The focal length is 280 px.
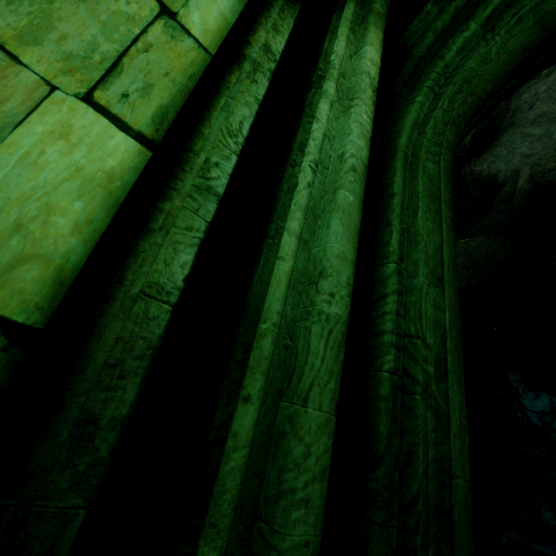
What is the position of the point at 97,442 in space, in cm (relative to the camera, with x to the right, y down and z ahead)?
(-48, 44, 74)

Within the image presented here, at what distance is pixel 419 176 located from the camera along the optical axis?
1.69m

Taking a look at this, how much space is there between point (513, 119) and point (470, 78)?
42.6ft

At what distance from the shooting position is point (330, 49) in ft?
5.54

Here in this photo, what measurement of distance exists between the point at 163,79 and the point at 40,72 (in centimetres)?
43

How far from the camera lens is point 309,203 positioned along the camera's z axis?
3.69 ft

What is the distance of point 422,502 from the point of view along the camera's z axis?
0.98m

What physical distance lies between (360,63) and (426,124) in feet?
2.09

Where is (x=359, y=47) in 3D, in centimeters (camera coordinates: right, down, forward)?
(49, -139, 167)

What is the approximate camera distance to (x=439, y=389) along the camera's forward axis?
115cm

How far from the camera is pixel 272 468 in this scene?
0.74m

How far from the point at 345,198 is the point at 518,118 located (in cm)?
1439

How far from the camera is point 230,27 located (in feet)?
4.92

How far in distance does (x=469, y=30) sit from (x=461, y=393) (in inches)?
87.3

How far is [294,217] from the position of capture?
103 centimetres

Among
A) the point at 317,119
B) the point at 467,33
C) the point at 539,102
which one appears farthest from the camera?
the point at 539,102

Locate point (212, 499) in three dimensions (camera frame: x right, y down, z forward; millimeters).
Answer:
(-157, 530, 667)

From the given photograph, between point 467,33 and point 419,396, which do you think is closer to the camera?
point 419,396

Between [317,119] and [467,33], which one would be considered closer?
[317,119]

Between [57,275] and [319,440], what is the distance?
876 millimetres

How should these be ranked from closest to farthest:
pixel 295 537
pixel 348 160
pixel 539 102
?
pixel 295 537
pixel 348 160
pixel 539 102

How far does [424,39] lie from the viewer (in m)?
1.87

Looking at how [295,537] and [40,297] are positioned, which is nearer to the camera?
[295,537]
